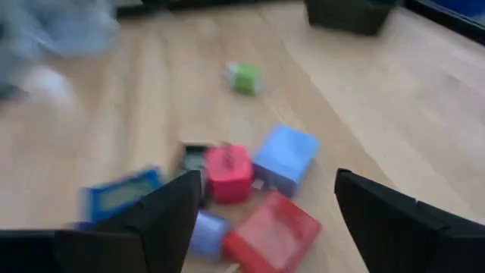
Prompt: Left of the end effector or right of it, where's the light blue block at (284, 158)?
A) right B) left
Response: A) right

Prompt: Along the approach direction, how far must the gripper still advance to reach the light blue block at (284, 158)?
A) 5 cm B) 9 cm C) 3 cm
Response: B) 9 cm

